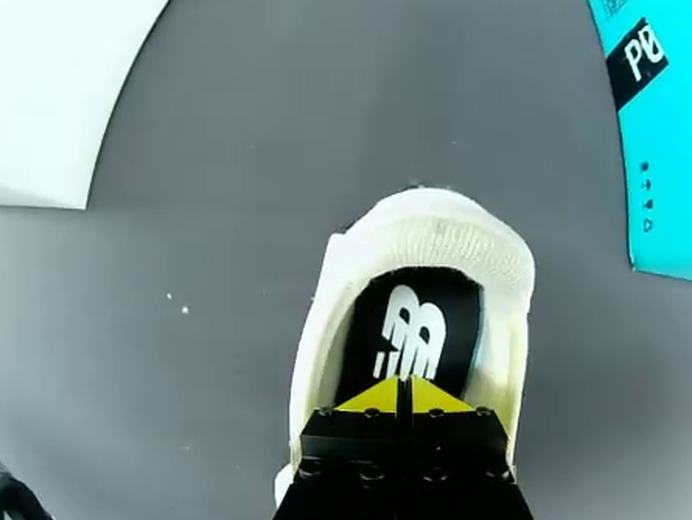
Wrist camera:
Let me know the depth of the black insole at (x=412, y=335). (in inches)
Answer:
5.1 inches
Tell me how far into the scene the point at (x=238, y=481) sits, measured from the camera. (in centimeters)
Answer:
17.8 centimeters
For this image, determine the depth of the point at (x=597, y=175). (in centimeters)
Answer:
17.5 centimeters
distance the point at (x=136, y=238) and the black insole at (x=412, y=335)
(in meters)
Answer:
0.191 meters
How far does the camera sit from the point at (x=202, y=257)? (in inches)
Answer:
7.5 inches
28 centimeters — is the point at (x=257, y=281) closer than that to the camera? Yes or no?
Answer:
yes
